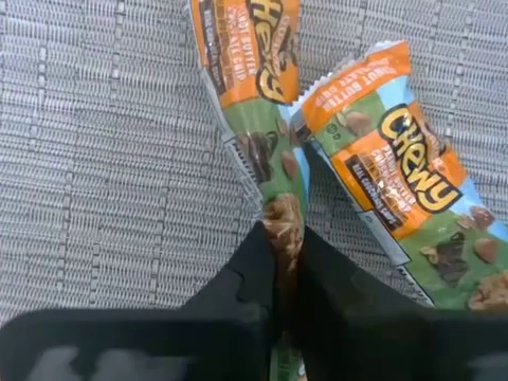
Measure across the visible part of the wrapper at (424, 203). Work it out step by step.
Physical size ≈ 3.2 cm
Edge pixels: (374, 235), (468, 177)
Apparent size = √((468 − 374)² + (235 − 177)²) = 110 px
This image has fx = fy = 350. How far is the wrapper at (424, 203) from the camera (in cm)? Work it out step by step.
Distance from the camera = focal length × physical size / apparent size = 350 × 3.2 / 110 = 10.2 cm
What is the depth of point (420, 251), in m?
0.097
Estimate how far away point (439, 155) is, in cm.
9.7
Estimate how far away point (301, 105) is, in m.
0.098
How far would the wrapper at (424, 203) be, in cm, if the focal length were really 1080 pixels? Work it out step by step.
Distance from the camera = focal length × physical size / apparent size = 1080 × 3.2 / 110 = 31.4 cm
